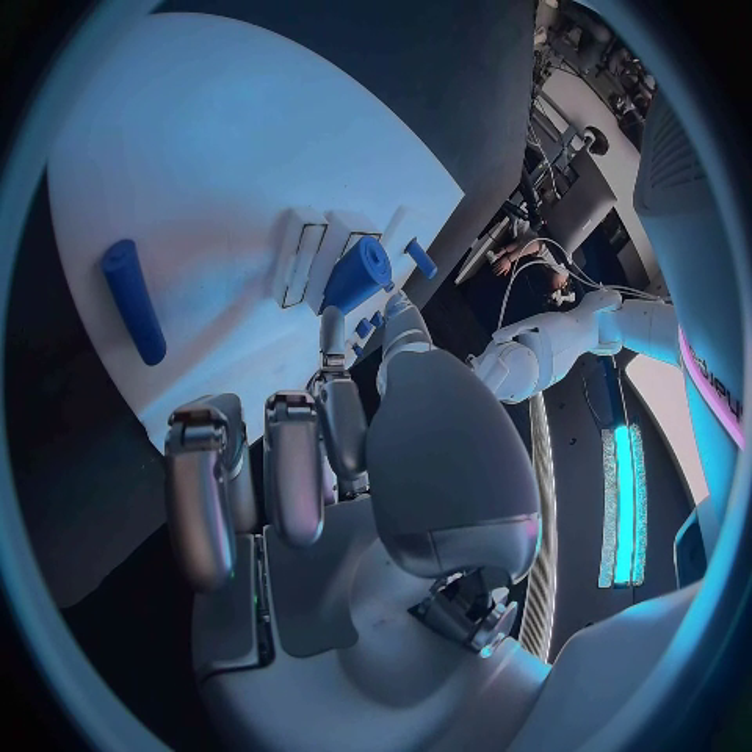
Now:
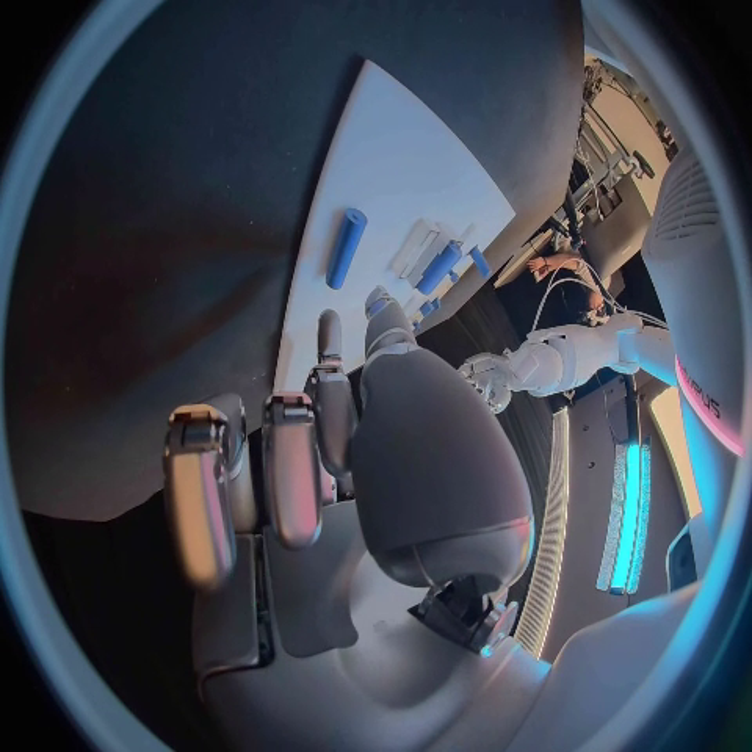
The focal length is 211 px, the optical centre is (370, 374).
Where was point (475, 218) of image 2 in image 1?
[403, 200]
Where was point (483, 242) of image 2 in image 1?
[424, 234]
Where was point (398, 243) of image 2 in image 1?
[268, 258]
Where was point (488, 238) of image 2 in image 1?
[432, 230]
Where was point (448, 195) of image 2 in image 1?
[336, 163]
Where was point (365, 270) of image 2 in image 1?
[227, 310]
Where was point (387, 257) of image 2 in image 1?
[258, 282]
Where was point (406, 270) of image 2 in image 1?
[294, 293]
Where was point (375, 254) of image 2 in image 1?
[229, 285]
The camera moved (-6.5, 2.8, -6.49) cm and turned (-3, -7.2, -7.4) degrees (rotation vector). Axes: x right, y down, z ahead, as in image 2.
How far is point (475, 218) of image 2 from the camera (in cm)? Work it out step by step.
In image 1: (403, 200)
Lens distortion: too large to triangulate
Estimated depth: about 21.7 cm
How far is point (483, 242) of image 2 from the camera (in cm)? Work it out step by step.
In image 1: (424, 234)
Lens distortion: too large to triangulate
Estimated depth: about 30.1 cm
